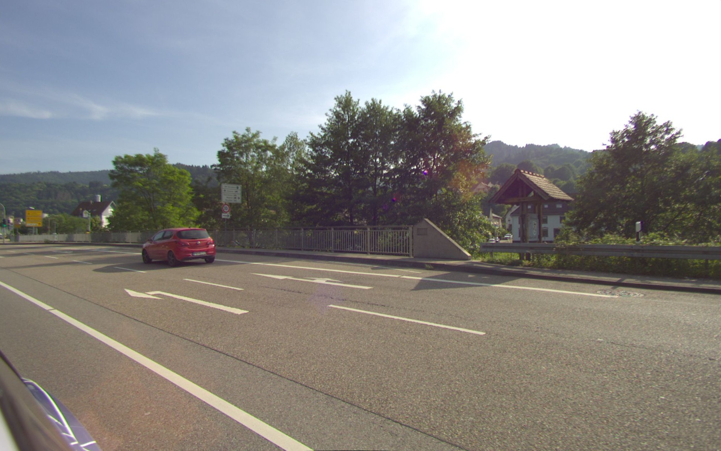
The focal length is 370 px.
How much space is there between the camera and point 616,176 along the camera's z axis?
21.6 m

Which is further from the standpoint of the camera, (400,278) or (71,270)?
(71,270)

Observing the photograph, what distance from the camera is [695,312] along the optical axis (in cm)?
589

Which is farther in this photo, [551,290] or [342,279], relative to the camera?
[342,279]

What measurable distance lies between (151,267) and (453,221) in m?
15.5

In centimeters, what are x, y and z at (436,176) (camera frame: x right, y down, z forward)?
(539, -307, 2488)

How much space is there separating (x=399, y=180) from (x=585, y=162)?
438 inches

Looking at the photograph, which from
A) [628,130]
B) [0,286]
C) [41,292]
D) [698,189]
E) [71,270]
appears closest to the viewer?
[41,292]

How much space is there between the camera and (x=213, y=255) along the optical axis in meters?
13.5

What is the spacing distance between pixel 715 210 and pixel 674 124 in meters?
5.19

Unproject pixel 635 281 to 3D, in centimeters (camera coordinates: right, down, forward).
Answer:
(631, 124, 841)

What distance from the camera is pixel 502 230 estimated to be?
74.1ft

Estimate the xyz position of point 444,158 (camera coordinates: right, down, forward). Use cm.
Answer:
(621, -439, 2589)

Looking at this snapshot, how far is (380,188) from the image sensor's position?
2627 cm

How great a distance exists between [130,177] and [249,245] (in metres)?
28.5

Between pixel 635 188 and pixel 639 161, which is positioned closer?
pixel 639 161

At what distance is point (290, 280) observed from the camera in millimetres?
10315

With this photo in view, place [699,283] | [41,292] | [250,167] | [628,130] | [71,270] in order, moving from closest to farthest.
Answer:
[699,283] < [41,292] < [71,270] < [628,130] < [250,167]

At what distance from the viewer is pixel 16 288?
33.3 ft

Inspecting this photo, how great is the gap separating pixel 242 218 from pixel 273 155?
6.97m

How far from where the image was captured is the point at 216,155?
115 ft

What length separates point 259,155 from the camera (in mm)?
36266

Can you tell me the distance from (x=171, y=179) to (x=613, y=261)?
1608 inches
